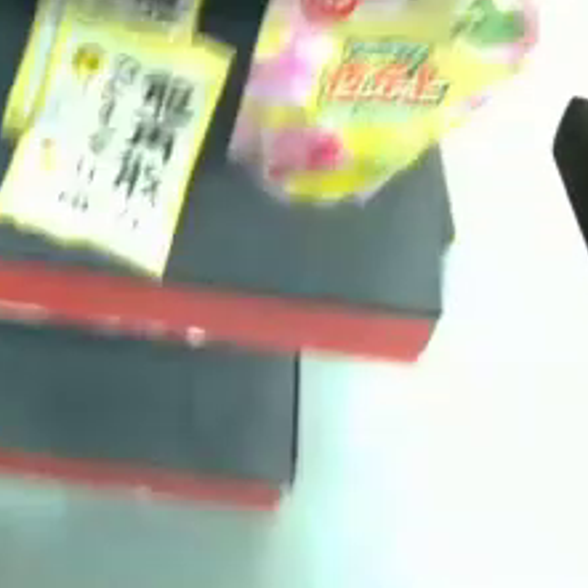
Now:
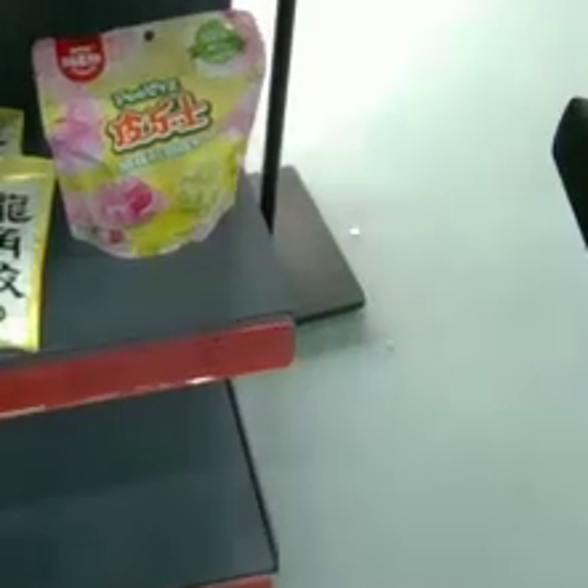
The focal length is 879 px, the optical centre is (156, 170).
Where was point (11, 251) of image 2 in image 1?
[163, 149]
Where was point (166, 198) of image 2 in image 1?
[352, 156]
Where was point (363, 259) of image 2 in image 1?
[461, 189]
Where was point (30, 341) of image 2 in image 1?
[156, 265]
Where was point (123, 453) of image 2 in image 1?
hidden
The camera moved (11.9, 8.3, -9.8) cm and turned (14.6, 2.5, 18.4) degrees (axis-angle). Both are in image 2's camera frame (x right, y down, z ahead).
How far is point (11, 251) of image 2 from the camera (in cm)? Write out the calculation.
Same point in image 1: (163, 149)
Lens distortion: small
Without the rotation = (163, 149) rotated by (-14.6, -2.5, -18.4) degrees = (154, 378)
Disparity in x = 154 - 11 = 143 px
Pixels from centre = 154 - 156 = -2 px
Depth = (focal length * move right - pixels from centre * move ahead) / disparity = (879 * 11.9 - (-2) * (-9.8)) / 143 = (10460.1 - 19.6) / 143 = 10440.5 / 143 = 73.0 cm
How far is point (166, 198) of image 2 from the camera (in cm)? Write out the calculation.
Same point in image 1: (352, 156)
Lens distortion: small
Without the rotation = (352, 156) rotated by (-14.6, -2.5, -18.4) degrees = (338, 322)
Disparity in x = 338 - 166 = 172 px
Pixels from centre = 338 - 156 = 182 px
Depth = (focal length * move right - pixels from centre * move ahead) / disparity = (879 * 11.9 - 182 * (-9.8)) / 172 = (10460.1 - (-1783.6)) / 172 = 12243.7 / 172 = 71.2 cm
